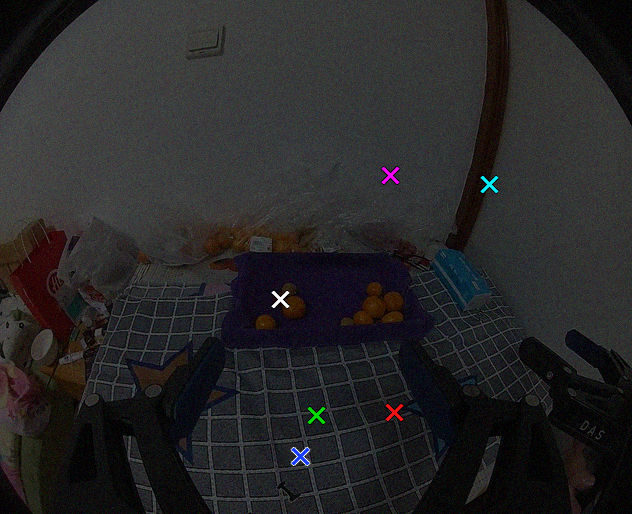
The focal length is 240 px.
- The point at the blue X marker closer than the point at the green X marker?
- Yep.
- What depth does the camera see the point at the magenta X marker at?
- 60.6 cm.
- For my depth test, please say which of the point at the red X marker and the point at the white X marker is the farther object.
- The point at the white X marker.
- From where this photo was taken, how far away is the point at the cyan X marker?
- 57.9 cm.
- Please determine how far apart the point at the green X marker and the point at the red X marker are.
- 11.3 cm.
